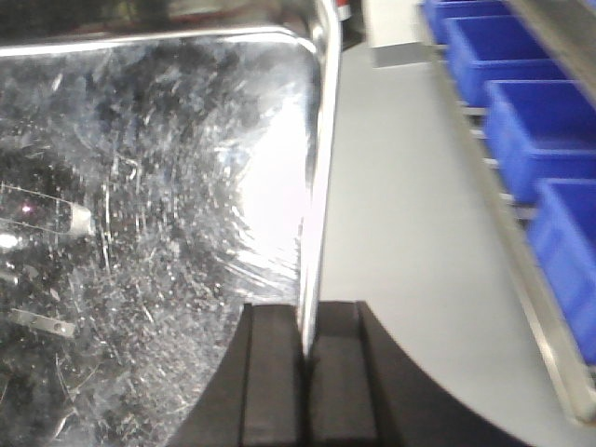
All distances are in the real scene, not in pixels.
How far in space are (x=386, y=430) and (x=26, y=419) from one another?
0.511 ft

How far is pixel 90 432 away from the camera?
164 millimetres

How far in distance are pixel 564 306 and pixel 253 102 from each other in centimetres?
100.7

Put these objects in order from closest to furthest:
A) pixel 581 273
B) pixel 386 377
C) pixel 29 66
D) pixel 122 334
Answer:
pixel 386 377
pixel 122 334
pixel 29 66
pixel 581 273

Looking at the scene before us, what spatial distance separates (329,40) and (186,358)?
0.118 m

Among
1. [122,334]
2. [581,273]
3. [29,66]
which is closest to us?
[122,334]

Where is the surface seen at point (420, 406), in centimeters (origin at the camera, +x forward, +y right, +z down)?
(6.9, 1.8, 2.9)

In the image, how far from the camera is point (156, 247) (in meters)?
0.160

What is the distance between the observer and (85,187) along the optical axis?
0.557 ft

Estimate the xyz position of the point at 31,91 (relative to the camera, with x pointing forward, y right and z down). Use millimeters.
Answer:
(199, -115, -50)

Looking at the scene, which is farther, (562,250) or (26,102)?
(562,250)

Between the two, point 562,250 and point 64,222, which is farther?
point 562,250

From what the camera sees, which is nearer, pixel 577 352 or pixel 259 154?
pixel 259 154

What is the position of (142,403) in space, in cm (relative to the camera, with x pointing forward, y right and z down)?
(15.3, -5.1, 6.5)

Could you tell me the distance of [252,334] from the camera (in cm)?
9.1

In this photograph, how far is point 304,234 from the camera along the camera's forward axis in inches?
5.81

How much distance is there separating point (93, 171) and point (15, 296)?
0.053m

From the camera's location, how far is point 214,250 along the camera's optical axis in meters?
0.157

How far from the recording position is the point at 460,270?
1087 mm

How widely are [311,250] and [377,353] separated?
3.7 cm

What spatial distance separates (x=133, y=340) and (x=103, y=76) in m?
0.102

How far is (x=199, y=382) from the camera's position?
0.509 feet

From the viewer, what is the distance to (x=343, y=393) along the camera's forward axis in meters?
0.081
